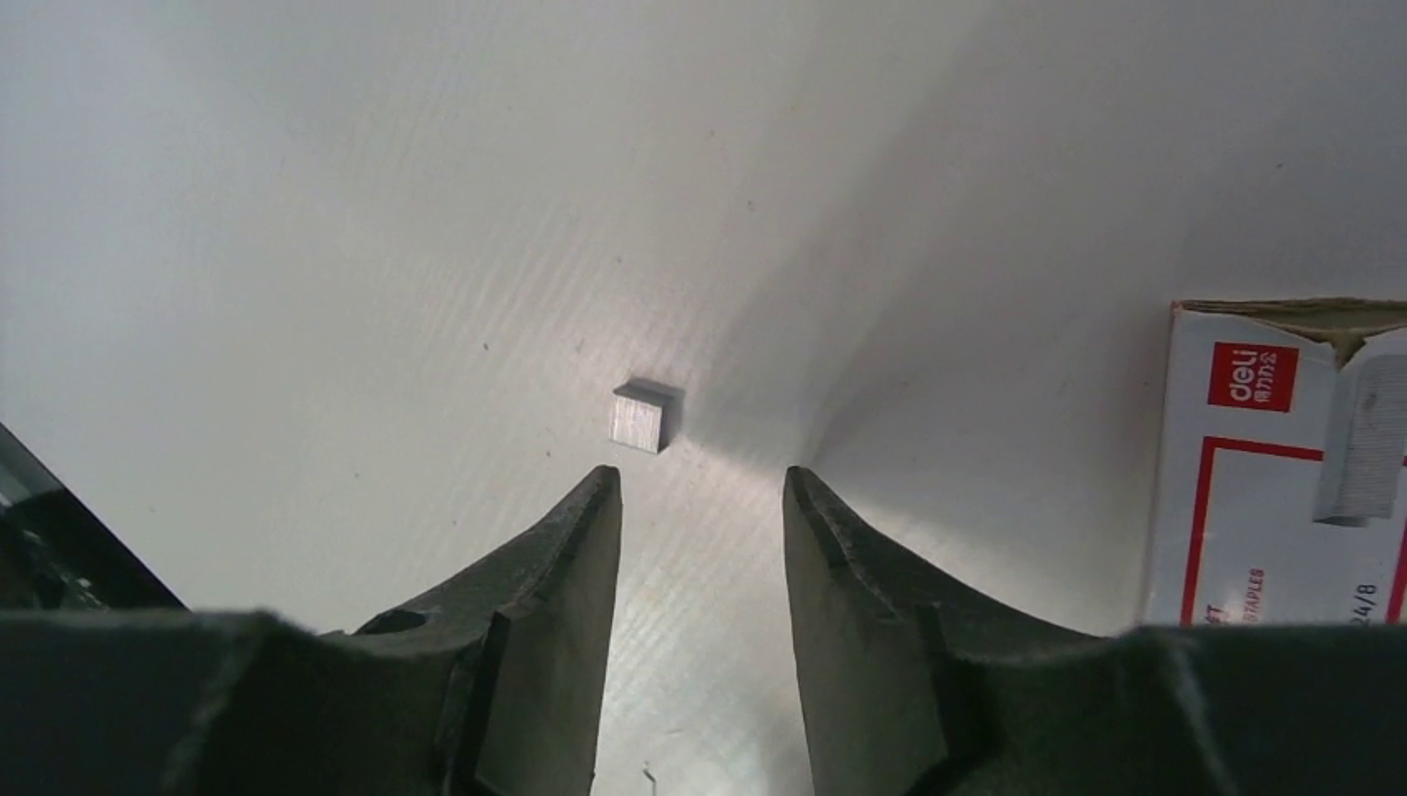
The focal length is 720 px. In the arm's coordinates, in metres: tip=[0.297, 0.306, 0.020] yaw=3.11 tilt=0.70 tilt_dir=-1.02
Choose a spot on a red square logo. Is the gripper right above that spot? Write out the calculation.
Red square logo: pixel (1253, 368)
Where the gripper would land: (725, 458)
Gap right in the picture ≈ 0.089 m
Gap up in the picture ≈ 0.036 m
Picture right, in the arm's axes = (cos(yaw), sin(yaw)) = (cos(3.11), sin(3.11)) = (-1.000, 0.032)
Picture up, in the arm's axes = (-sin(yaw), cos(yaw)) = (-0.032, -1.000)
Move = gap right × picture right + gap up × picture up = 0.089 × (-1.000, 0.032) + 0.036 × (-0.032, -1.000) = (-0.090, -0.033) m
New position = tip + move = (0.297, 0.306) + (-0.090, -0.033) = (0.207, 0.273) m
Distance to move = √((-0.090)² + (-0.033)²) = 0.096 m
Lined up (within 0.02 m)? 0.096 ≥ 0.02, so no
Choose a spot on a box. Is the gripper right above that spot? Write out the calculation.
Box: pixel (1276, 548)
Where the gripper would land: (725, 458)
Gap right in the picture ≈ 0.098 m
Gap up in the picture ≈ 0.009 m, ignoring height (the point only appears below the landing spot because of the viewpoint)
Picture right, in the arm's axes = (cos(yaw), sin(yaw)) = (cos(3.11), sin(3.11)) = (-1.000, 0.032)
Picture up, in the arm's axes = (-sin(yaw), cos(yaw)) = (-0.032, -1.000)
Move = gap right × picture right + gap up × picture up = 0.098 × (-1.000, 0.032) + 0.009 × (-0.032, -1.000) = (-0.098, -0.006) m
New position = tip + move = (0.297, 0.306) + (-0.098, -0.006) = (0.199, 0.300) m
Distance to move = √((-0.098)² + (-0.006)²) = 0.098 m
Lined up (within 0.02 m)? 0.098 ≥ 0.02, so no
